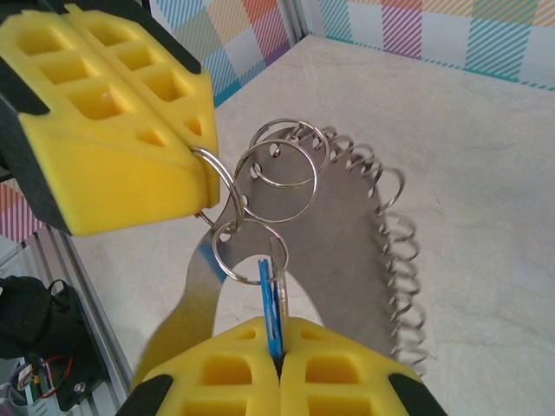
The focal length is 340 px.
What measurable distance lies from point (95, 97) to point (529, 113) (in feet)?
1.932

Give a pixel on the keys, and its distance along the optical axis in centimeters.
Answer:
[268, 298], 7.1 centimeters

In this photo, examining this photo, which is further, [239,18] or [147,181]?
[239,18]

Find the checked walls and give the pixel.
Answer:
(434, 26)

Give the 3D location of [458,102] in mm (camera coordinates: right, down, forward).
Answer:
(297, -171, 543)

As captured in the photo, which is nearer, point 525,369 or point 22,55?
point 22,55

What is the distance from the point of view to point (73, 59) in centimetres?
8.5

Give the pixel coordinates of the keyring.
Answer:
[315,178]

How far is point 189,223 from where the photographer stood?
580mm

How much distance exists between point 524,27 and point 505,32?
0.026 m

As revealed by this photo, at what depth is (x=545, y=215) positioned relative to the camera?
1.305ft

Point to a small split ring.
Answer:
(246, 250)

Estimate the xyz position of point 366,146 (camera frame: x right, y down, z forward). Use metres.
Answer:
(0.151, -0.101, 0.552)

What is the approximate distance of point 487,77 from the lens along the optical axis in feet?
1.818

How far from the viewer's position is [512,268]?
377mm

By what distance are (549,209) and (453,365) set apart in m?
0.223

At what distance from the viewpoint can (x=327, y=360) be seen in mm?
71

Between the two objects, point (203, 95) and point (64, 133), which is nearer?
point (64, 133)

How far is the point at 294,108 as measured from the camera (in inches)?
26.45

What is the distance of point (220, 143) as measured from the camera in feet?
2.232

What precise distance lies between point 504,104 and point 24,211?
2.889 feet

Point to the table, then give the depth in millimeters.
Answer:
[486, 129], 496 millimeters
